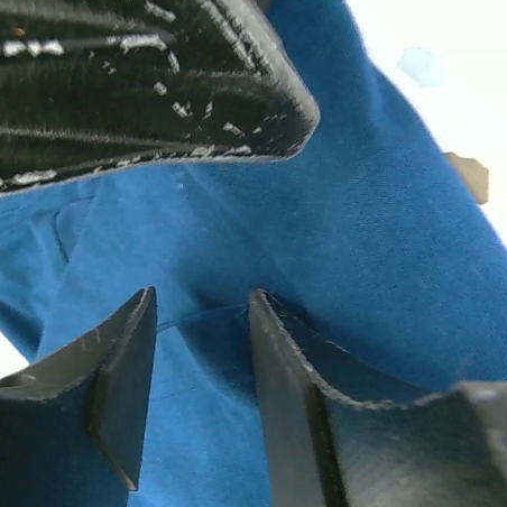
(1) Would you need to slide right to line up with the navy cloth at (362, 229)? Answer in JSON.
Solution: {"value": true}
